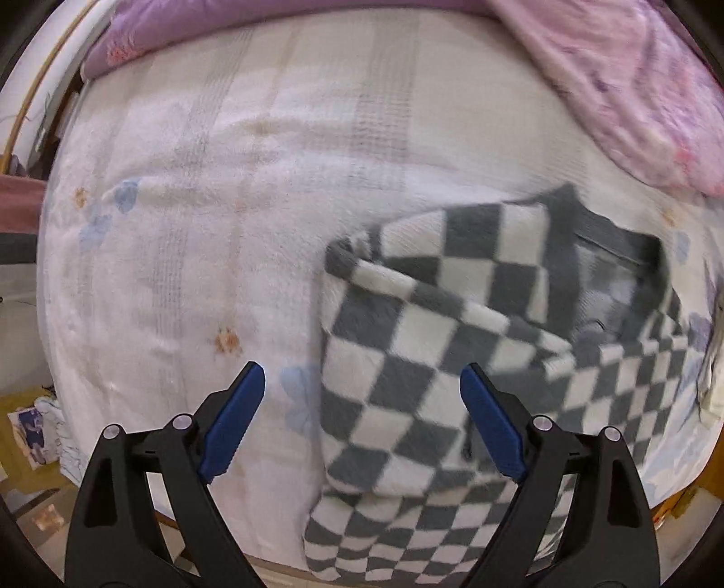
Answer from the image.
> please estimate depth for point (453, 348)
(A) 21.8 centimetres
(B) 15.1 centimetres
A
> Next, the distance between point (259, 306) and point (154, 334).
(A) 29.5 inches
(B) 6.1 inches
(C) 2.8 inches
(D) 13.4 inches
B
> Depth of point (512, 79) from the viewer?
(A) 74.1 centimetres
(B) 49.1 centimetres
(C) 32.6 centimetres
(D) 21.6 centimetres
D
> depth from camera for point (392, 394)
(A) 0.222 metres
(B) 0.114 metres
A
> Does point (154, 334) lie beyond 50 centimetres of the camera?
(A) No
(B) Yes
A
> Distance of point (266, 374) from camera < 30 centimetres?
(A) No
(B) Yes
B
